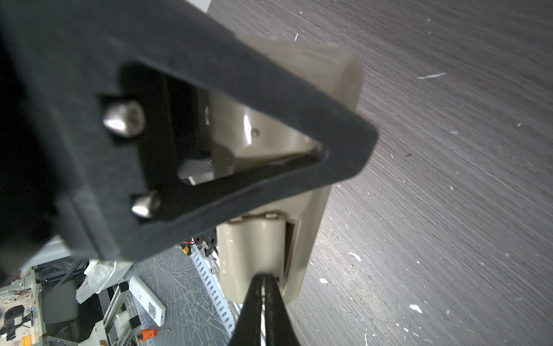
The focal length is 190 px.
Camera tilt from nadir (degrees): 31
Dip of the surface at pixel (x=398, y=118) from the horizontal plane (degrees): 0
